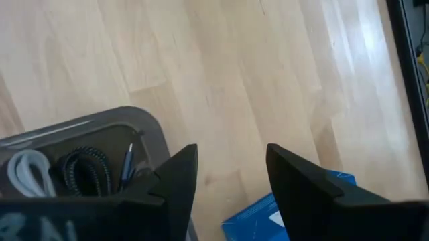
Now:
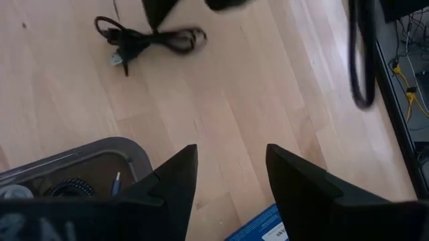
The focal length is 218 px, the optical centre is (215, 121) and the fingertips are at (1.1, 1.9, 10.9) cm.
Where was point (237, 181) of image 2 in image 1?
[247, 160]
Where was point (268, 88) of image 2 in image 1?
[284, 67]
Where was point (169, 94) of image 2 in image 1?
[182, 66]
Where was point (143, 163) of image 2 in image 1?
[155, 134]
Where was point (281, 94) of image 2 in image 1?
[298, 74]
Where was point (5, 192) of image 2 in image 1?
[21, 156]
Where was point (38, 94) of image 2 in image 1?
[50, 58]
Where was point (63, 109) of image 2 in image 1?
[75, 75]
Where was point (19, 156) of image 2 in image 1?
[33, 119]
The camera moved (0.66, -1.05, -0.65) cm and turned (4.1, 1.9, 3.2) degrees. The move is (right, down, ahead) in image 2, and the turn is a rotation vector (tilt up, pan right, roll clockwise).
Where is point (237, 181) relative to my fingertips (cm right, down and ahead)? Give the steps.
Match in image 1: (247, 160)
Lens distortion: small
Corrected for the turn = (247, 160) rotated by (-4.1, -1.9, -3.2) degrees = (243, 174)
Parallax in y = 174 − 181 = -7 px, too small to triangulate
Depth ≈ 29.3 cm
Right of the camera = (x − centre x) × depth ÷ focal length = (237 − 215) × 29.3 ÷ 218 = 3.0 cm
Down from the camera = (y − centre y) × depth ÷ focal length = (181 − 121) × 29.3 ÷ 218 = 8.1 cm
From the fingertips = (right, down, depth) − fingertips = (3.0, 8.1, 29.3) − (1.1, 1.9, 10.9) = (1.9, 6.2, 18.4) cm
Between the fingers? no
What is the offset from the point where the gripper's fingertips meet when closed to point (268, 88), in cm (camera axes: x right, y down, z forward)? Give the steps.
Match in image 1: (284, 67)
Lens distortion: small
Corrected for the turn = (284, 67) rotated by (-4.1, -1.9, -3.2) degrees = (273, 80)
Parallax in y = 80 − 88 = -8 px, too small to triangulate
Depth ≈ 33.7 cm
Right of the camera = (x − centre x) × depth ÷ focal length = (268 − 215) × 33.7 ÷ 218 = 8.2 cm
Down from the camera = (y − centre y) × depth ÷ focal length = (88 − 121) × 33.7 ÷ 218 = -5.1 cm
From the fingertips = (right, down, depth) − fingertips = (8.2, -5.1, 33.7) − (1.1, 1.9, 10.9) = (7.1, -7.0, 22.8) cm
Between the fingers? no
